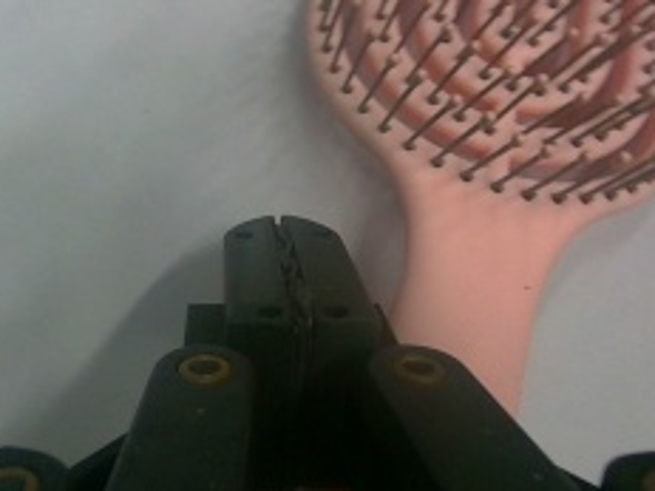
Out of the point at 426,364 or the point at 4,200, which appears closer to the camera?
the point at 426,364

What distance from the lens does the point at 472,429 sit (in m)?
0.07

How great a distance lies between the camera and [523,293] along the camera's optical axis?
0.10 metres

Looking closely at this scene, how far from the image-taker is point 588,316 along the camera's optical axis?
12.3 cm

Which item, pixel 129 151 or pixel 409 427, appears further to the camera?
pixel 129 151

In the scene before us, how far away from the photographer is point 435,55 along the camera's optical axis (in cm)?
9.9

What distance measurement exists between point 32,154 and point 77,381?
44 mm

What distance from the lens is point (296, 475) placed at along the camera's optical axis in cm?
8.0

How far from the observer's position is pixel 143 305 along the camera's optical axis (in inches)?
4.31

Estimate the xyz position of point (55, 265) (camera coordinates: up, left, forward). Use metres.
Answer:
(-0.004, 0.051, 0.108)

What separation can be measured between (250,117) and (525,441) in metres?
0.08

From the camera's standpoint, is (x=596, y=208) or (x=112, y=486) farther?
(x=596, y=208)

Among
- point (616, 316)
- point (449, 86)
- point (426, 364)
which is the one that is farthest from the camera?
point (616, 316)

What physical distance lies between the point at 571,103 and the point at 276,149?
5.0cm

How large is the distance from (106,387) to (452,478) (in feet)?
0.23

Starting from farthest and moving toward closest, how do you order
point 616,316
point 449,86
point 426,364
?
1. point 616,316
2. point 449,86
3. point 426,364

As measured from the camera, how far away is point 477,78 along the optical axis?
0.329 ft

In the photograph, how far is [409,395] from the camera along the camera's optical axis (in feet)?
0.23

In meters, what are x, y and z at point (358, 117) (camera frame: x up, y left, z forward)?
(0.020, -0.004, 0.097)

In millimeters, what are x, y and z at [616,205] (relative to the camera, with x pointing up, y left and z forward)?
(7, -50, 119)

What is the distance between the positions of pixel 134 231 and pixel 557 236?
71 mm

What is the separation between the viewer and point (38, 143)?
0.11 metres
